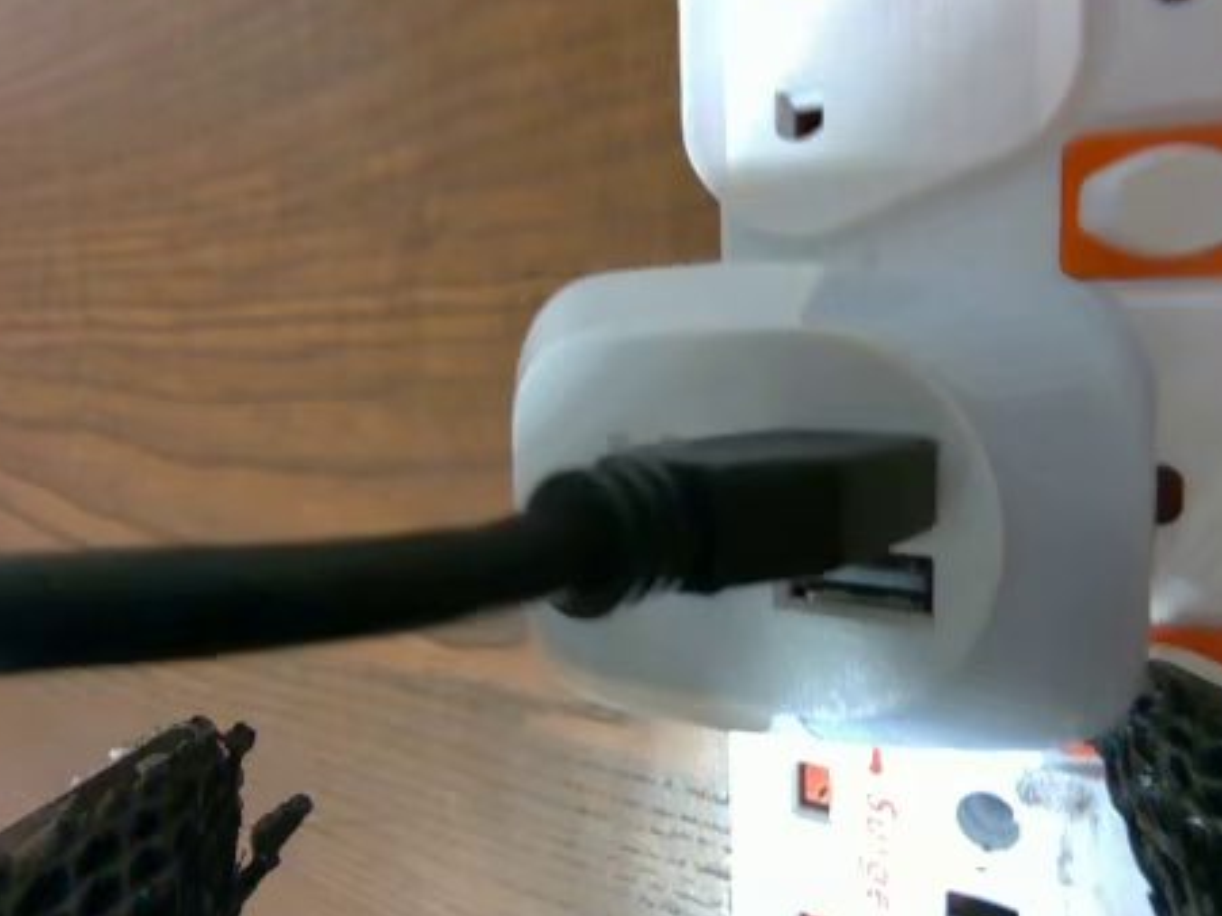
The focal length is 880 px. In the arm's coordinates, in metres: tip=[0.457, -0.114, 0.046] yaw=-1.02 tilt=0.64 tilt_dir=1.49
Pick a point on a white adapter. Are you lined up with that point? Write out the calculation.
White adapter: pixel (965, 643)
Where the gripper would land, going straight down: (825, 646)
Error right in the picture ≈ 0.034 m
Error up in the picture ≈ 0.020 m
Picture right, in the arm's axes = (cos(yaw), sin(yaw)) = (cos(-1.02), sin(-1.02)) = (0.523, -0.852)
Picture up, in the arm's axes = (-sin(yaw), cos(yaw)) = (0.852, 0.523)
Move = error right × picture right + error up × picture up = 0.034 × (0.523, -0.852) + 0.020 × (0.852, 0.523) = (0.035, -0.019) m
Goal = tip + move = (0.457, -0.114) + (0.035, -0.019) = (0.492, -0.133) m
Distance to move = √(0.035² + (-0.019)²) = 0.040 m
Lined up (within 0.02 m)? 0.040 ≥ 0.02, so no
